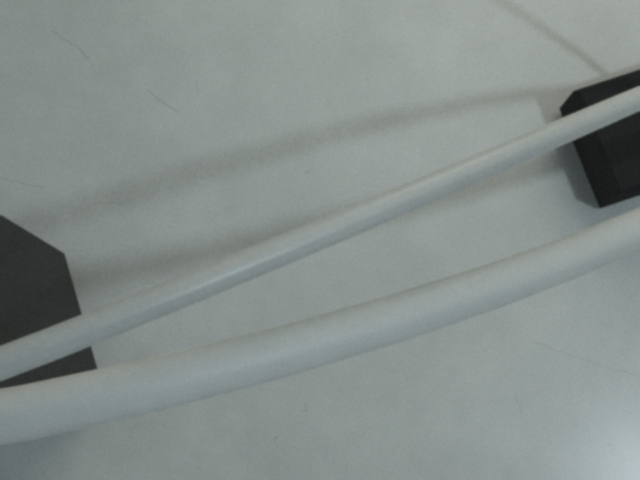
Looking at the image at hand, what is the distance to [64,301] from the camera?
0.368 metres

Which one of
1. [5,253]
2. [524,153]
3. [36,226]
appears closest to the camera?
[524,153]

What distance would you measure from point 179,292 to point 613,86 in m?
0.296

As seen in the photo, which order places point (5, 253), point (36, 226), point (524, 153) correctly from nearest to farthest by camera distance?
point (524, 153) → point (5, 253) → point (36, 226)

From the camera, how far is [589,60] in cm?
41.7

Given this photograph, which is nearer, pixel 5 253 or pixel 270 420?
pixel 5 253

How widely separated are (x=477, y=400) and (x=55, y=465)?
0.609 feet

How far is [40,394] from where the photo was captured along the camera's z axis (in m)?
0.147

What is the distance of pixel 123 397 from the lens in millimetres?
148

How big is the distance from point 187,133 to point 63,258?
8.0cm

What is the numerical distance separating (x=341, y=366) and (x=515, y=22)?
183 millimetres

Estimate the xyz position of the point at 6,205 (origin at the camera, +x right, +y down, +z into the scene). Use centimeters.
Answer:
(-14.3, -1.6, 40.3)

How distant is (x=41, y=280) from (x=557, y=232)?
225 millimetres

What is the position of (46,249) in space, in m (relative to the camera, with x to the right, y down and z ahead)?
(-0.114, 0.004, 0.367)

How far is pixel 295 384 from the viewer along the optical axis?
38.8 cm

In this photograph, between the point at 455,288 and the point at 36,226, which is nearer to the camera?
the point at 455,288

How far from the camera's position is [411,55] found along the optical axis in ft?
1.368

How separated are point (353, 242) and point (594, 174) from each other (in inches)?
4.40

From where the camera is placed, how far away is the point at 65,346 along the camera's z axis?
0.137 m

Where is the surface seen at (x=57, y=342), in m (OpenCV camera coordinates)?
(-0.041, 0.016, 0.137)

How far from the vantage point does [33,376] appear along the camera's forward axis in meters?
0.294

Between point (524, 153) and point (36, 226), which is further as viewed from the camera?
point (36, 226)

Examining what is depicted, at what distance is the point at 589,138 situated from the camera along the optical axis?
15.22 inches
